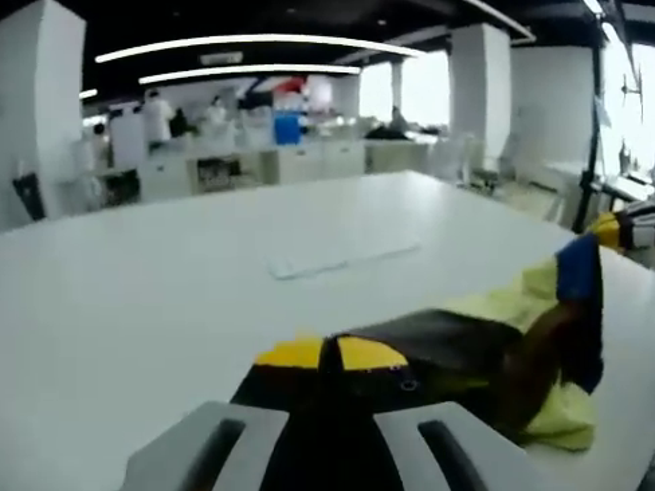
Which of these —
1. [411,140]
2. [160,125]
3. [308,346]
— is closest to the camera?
[308,346]

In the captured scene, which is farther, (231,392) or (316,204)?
(316,204)

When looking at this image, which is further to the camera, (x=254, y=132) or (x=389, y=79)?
(x=389, y=79)

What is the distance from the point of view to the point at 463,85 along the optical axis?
3.696 metres

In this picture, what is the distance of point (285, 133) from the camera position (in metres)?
2.328

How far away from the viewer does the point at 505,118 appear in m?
3.587

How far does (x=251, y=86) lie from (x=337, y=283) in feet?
20.525

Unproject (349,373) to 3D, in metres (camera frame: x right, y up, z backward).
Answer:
(0.007, -0.041, -0.085)

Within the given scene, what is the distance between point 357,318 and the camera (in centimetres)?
37.3

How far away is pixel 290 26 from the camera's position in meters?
3.809

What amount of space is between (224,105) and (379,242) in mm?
6336

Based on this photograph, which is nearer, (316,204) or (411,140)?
(316,204)

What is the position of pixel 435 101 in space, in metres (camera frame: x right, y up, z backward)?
(2.143, 2.783, -4.806)

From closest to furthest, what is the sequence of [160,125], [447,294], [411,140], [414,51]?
[447,294], [411,140], [160,125], [414,51]

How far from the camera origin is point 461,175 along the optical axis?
98.70 inches

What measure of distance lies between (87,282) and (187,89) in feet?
21.235

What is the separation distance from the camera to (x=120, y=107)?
3.699 m

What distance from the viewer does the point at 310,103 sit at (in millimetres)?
5571

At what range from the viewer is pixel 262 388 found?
7.8 centimetres

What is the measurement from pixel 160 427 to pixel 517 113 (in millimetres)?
5419

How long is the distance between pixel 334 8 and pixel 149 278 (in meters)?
4.449

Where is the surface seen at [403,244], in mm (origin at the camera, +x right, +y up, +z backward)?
(153, 0, -565)

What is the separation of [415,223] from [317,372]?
625 millimetres
